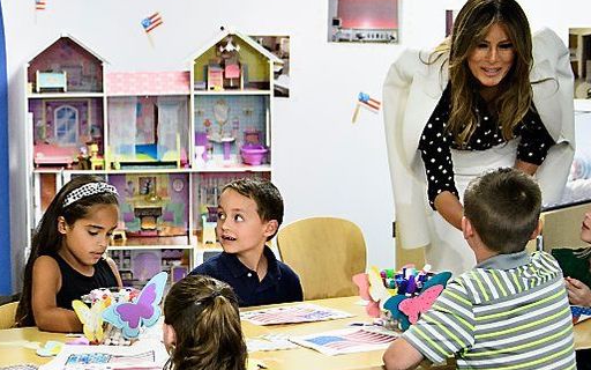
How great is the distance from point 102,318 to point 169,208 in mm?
3203

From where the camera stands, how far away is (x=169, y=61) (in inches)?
257

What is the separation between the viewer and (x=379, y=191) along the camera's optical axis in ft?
21.0

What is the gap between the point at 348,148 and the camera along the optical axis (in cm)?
640

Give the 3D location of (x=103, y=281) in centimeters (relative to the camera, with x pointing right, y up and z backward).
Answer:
(-54, -27, -360)

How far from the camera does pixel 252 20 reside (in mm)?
6405

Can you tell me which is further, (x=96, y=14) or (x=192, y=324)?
(x=96, y=14)

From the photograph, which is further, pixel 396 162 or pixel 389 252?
pixel 389 252

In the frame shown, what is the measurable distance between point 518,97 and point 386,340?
42.0 inches

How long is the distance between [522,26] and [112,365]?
5.55 feet

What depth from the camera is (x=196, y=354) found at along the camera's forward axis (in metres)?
2.60

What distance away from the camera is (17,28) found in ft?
21.3

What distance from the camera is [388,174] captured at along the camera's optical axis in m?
6.39

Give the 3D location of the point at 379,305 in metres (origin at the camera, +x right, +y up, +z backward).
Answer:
(0.23, -0.33, -3.55)

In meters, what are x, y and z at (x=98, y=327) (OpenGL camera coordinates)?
(-0.49, -0.35, -3.17)

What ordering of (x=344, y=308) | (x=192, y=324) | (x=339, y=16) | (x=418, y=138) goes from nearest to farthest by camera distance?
1. (x=192, y=324)
2. (x=344, y=308)
3. (x=418, y=138)
4. (x=339, y=16)

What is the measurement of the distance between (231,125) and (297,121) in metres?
0.34

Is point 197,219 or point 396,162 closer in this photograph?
point 396,162

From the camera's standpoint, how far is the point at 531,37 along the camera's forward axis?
4.04 metres

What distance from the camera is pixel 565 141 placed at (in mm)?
4114

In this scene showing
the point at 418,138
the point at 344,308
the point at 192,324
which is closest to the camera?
the point at 192,324

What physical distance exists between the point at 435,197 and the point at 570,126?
18.5 inches

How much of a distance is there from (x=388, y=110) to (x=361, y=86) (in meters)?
1.84
